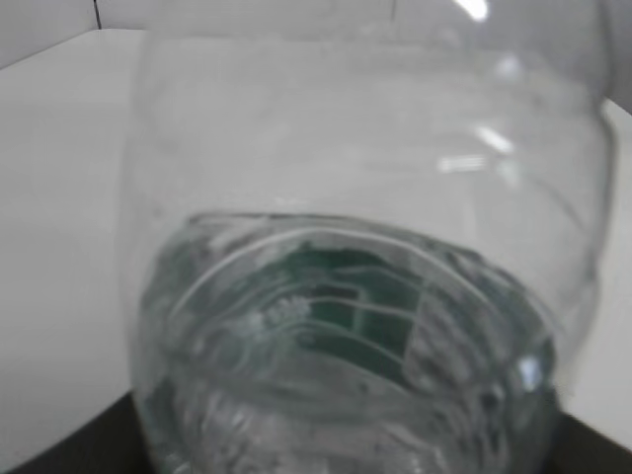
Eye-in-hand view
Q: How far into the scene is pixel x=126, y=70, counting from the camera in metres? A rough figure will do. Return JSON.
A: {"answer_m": 0.48}
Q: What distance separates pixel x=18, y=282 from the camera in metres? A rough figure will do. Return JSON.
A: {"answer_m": 0.20}
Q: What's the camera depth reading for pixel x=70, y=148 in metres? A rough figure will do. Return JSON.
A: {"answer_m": 0.32}
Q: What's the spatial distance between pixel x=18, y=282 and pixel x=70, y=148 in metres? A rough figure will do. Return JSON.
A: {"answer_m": 0.14}
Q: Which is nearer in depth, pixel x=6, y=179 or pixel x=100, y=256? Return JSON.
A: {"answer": "pixel x=100, y=256"}
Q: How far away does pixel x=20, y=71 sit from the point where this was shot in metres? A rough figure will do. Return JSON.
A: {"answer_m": 0.46}
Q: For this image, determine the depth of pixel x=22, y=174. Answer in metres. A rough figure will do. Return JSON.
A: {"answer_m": 0.28}
